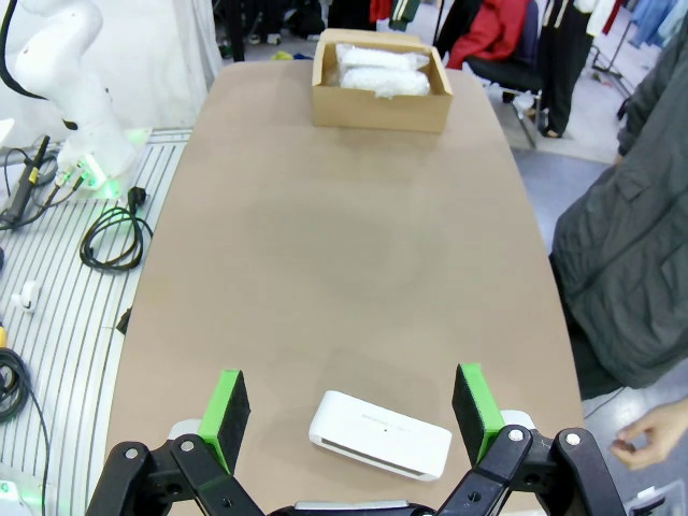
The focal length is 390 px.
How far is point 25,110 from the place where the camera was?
1.28 m

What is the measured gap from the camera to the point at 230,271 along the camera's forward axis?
20.24 inches

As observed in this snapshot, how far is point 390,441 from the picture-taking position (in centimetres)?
34.0

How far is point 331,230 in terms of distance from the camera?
0.56 m

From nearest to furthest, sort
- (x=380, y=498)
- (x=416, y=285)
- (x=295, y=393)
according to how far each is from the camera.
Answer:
(x=380, y=498)
(x=295, y=393)
(x=416, y=285)

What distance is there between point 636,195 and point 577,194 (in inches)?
68.05

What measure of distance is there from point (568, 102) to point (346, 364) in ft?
7.74

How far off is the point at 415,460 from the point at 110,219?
28.95 inches

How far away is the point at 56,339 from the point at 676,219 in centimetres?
102.8

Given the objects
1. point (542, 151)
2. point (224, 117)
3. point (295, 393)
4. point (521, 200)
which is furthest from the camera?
point (542, 151)

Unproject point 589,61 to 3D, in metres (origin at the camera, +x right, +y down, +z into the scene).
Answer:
(2.493, -2.093, 3.053)

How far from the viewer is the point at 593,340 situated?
1.908ft

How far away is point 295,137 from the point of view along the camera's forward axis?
26.19 inches

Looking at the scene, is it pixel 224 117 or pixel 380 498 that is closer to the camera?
pixel 380 498

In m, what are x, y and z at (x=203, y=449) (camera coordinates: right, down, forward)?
(-0.037, 0.048, 0.090)

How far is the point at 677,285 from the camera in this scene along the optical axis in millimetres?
406

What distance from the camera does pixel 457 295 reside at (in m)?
0.51

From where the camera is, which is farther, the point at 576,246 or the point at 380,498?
the point at 576,246

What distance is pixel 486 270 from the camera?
53.0 centimetres

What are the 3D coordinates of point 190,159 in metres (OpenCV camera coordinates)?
(-0.268, -0.186, 0.629)

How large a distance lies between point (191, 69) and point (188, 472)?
79.14 inches

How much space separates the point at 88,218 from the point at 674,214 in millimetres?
1069

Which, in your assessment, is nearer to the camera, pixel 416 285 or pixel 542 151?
pixel 416 285
